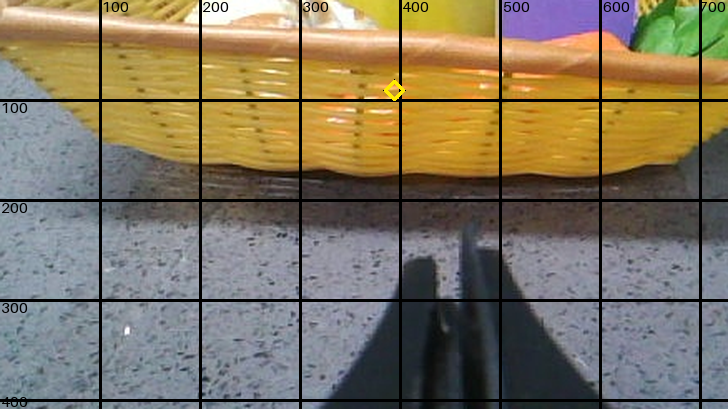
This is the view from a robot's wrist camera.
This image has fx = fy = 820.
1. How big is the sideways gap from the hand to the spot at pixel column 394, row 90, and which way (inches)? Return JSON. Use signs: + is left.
{"left_in": 0.7}
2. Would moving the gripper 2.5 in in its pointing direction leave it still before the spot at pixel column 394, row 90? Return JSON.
{"value": true}
